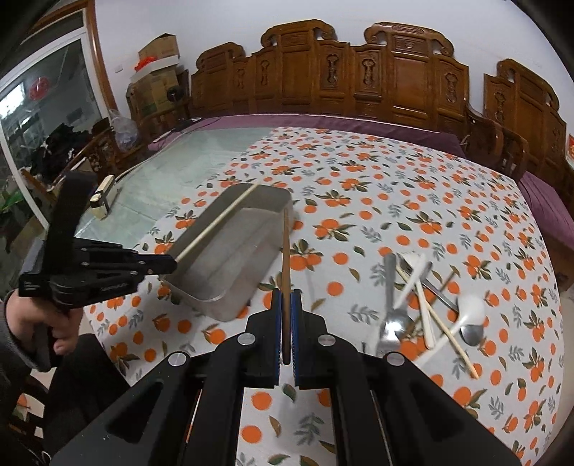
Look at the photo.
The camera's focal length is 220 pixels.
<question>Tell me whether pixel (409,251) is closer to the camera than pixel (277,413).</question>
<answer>Nope.</answer>
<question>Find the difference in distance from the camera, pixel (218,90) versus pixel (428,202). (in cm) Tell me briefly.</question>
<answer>Roughly 107.1 cm.</answer>
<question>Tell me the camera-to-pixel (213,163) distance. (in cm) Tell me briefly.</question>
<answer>Estimated at 58.8 cm.</answer>
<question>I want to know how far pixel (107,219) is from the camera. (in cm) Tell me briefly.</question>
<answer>Around 49.9 cm.</answer>
